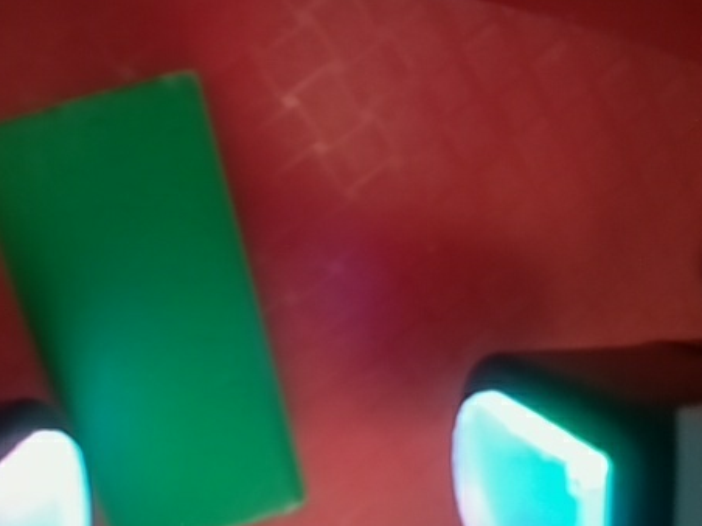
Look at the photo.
The surface at (302, 109) and the surface at (561, 233) are 5.2 cm apart.
The distance between the camera and the surface at (81, 405) comes out to 7.5 cm.
The distance between the lens and the surface at (485, 273) is 9.5 cm.
The 3D distance between the surface at (389, 228) and the surface at (485, 273) comes to 2.0 cm.
